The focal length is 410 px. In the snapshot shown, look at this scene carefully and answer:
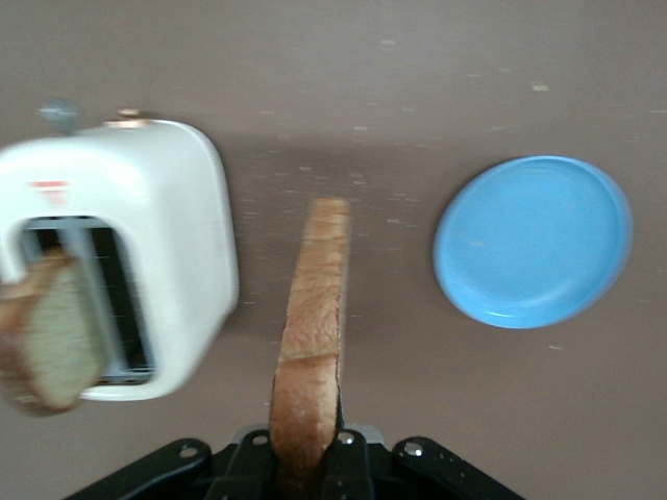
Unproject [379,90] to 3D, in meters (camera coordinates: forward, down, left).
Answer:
(0.395, -0.161, -0.042)

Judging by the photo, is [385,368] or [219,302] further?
[385,368]

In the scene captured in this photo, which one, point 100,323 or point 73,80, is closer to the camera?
point 100,323

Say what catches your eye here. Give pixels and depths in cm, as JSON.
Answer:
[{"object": "white toaster", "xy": [178, 208], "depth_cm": 32.2}, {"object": "brown bread slice", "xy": [313, 302], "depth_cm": 14.7}, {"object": "blue plate", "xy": [532, 242], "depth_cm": 44.5}]

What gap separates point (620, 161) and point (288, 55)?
14.01 inches

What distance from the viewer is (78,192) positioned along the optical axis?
273mm

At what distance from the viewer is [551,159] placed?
39.5cm

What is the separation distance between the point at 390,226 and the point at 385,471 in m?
0.35

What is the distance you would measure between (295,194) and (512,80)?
243 millimetres

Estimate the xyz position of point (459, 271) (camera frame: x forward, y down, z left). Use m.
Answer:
(0.456, 0.019, -0.138)

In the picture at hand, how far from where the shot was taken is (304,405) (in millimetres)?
120

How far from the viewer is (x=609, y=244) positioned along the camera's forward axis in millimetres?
430

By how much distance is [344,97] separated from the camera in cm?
39.8

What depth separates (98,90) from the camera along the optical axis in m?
0.40

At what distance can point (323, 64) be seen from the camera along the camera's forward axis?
38.7 cm

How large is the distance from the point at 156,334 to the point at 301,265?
20.6 cm

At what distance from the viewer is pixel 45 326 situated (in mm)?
273

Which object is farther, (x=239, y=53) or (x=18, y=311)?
(x=239, y=53)
